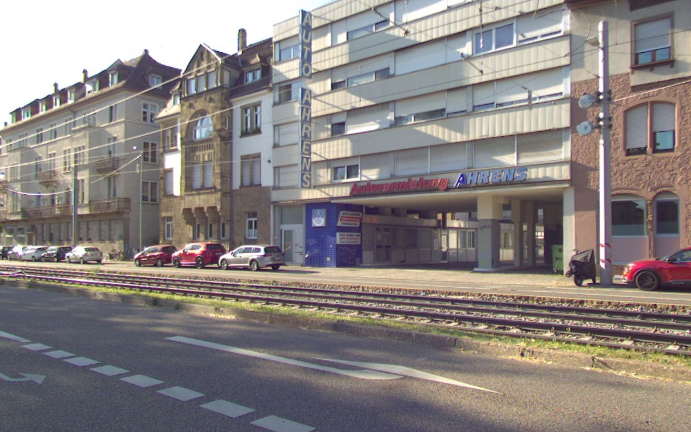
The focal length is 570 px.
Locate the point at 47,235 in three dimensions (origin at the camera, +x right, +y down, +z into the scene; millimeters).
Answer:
(-33088, 2069, 61795)

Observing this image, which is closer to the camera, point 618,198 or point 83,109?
point 618,198

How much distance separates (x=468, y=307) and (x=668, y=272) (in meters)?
9.64

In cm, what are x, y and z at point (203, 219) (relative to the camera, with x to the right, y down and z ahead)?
(-1085, 28, 4284)

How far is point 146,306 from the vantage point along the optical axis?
11815 millimetres

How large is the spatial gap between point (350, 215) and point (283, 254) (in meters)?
5.57

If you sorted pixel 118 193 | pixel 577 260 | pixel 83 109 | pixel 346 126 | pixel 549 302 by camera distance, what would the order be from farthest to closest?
1. pixel 83 109
2. pixel 118 193
3. pixel 346 126
4. pixel 577 260
5. pixel 549 302

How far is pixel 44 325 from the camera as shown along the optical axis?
9.33m

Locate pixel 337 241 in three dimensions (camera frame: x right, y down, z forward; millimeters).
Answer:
(-517, 1525, 34462)

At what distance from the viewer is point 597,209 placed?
81.3 ft

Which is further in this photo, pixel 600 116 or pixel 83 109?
pixel 83 109

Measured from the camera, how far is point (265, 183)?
38.6 metres

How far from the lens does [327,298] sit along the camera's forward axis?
52.2 feet

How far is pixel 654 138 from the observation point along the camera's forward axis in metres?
23.6

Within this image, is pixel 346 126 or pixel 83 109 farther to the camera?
pixel 83 109

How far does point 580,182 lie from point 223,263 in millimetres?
20222

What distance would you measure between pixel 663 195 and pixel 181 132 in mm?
33068

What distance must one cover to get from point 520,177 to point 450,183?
369 cm

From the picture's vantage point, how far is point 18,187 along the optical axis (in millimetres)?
65707

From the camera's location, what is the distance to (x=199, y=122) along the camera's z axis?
42804mm

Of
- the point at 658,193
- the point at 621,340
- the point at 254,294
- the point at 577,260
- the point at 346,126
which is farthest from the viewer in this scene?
the point at 346,126

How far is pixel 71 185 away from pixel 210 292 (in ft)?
148

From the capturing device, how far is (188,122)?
141 feet
